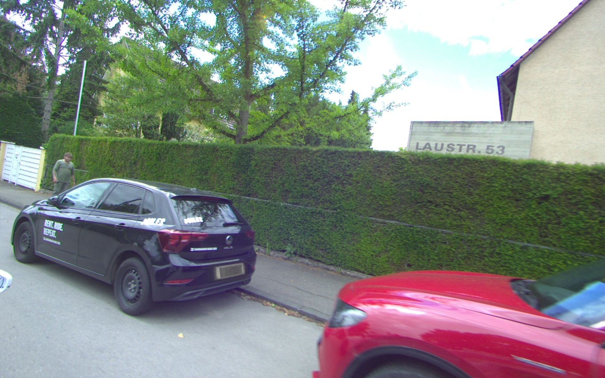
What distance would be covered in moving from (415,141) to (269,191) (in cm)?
668

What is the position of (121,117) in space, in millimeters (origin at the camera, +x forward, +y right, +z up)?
(15199, -8911, 3785)

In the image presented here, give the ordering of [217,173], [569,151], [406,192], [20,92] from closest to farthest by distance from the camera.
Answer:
1. [406,192]
2. [217,173]
3. [569,151]
4. [20,92]

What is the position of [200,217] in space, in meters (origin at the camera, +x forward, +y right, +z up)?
(3.86, -1.28, -0.24)

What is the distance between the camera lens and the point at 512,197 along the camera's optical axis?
4.66 meters

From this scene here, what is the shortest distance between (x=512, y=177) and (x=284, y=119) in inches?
204

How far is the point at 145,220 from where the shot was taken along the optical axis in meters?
3.51

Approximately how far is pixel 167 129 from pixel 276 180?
497 inches

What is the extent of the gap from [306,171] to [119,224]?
12.6 ft

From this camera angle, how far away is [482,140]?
10.1 metres

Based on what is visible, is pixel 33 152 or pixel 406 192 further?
pixel 33 152

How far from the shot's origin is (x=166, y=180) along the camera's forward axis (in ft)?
29.7

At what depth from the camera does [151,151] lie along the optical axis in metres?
9.35

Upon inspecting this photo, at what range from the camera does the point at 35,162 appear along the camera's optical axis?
47.4 feet

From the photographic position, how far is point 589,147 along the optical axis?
9090 mm

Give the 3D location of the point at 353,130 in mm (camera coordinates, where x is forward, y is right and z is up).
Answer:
(9525, 1519, 1967)

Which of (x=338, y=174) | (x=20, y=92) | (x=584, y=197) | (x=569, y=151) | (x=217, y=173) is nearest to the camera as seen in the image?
(x=584, y=197)

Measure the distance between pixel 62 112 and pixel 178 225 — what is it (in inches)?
1609

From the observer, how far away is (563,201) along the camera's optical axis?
171 inches

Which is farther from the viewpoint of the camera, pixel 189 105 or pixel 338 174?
pixel 189 105

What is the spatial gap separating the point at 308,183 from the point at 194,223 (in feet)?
10.9

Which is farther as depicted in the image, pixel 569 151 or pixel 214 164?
pixel 569 151

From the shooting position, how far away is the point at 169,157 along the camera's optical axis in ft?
29.4
